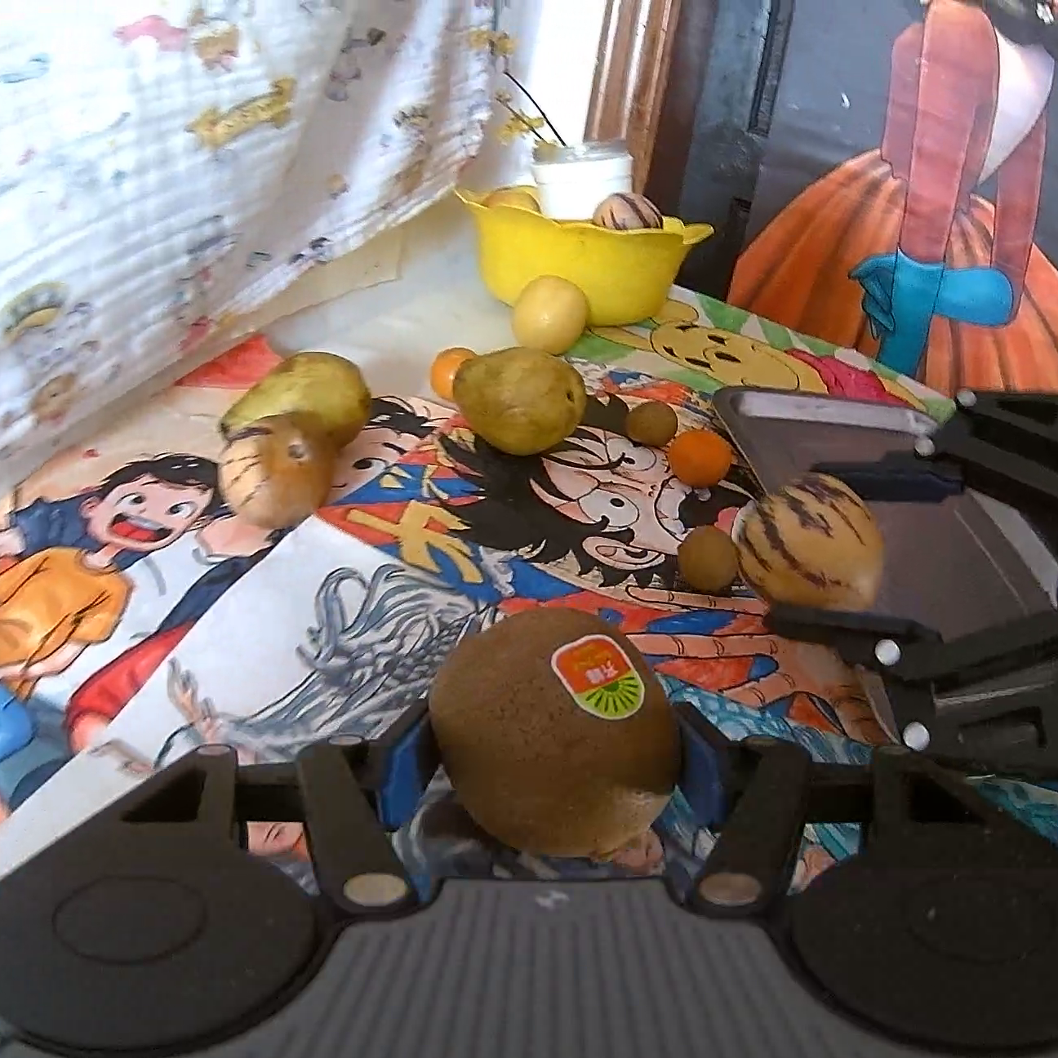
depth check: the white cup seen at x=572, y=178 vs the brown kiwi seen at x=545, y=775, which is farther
The white cup
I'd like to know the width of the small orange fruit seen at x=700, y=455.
~3.3 cm
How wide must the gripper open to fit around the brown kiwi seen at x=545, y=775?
~5.0 cm
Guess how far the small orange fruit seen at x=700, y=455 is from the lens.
~30.4 cm
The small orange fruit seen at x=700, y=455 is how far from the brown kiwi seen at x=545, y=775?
~22.7 cm
